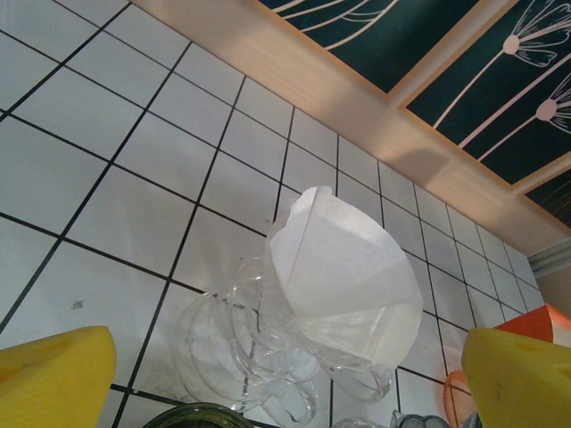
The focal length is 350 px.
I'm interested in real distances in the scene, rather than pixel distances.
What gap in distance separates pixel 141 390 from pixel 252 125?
0.38 metres

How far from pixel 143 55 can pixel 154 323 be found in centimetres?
36.9

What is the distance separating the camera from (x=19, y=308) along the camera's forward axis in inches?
10.32

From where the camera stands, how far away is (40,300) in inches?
10.70

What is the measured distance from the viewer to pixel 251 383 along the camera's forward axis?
32.7cm

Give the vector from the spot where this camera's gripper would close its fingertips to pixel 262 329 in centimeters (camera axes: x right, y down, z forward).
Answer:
(-2.3, 8.3, 27.2)

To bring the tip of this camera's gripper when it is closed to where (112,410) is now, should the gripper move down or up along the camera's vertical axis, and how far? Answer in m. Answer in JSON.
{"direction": "down", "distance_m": 0.111}

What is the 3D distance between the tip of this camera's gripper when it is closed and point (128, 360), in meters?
0.24

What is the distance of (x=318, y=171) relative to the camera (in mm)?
567

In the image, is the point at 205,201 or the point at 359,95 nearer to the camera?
the point at 205,201

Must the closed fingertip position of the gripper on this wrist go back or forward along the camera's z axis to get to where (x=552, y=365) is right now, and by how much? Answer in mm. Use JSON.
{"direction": "back", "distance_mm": 24}

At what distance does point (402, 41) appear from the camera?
1.751 feet

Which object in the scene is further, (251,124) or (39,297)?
(251,124)

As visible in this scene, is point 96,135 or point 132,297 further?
point 96,135

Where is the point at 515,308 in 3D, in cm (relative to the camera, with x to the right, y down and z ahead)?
(45.9, 18.4, 69.3)

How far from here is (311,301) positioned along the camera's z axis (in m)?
0.25

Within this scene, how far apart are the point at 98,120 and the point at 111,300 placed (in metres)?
0.20

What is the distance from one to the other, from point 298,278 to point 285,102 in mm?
447

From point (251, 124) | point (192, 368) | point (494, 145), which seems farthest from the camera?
point (494, 145)

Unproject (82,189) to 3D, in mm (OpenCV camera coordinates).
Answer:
(-194, -26, 337)

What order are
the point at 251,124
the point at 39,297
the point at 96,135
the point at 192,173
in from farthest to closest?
the point at 251,124 > the point at 192,173 > the point at 96,135 > the point at 39,297

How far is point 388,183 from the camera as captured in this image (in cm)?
67.4

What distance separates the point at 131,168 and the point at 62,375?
1.110ft

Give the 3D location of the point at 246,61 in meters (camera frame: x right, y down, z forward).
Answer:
(-0.061, -0.256, 0.580)

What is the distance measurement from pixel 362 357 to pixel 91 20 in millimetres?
525

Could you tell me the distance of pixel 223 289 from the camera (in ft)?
1.20

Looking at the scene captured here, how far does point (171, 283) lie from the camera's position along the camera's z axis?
0.34 meters
